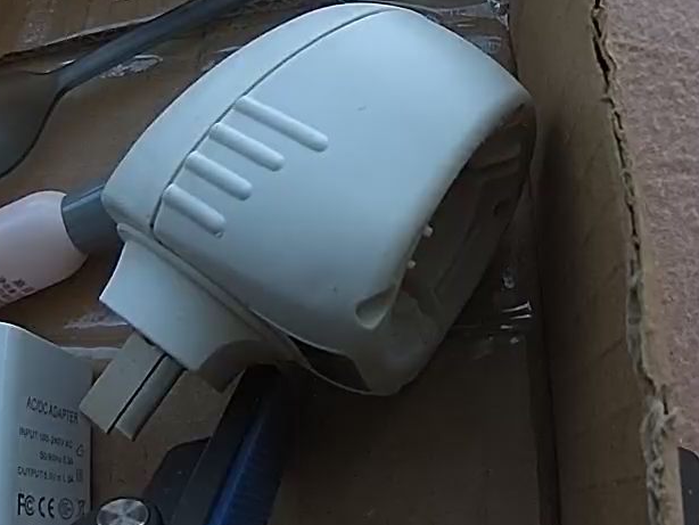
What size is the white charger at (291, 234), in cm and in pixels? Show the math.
Real size ≈ 6.2 cm
Opposite edges: (197, 374), (434, 23)
Size in pixels = √((434 - 197)² + (374 - 23)²) = 424 px
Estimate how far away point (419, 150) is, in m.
0.089
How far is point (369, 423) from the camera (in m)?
0.124
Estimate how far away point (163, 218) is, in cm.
9.0
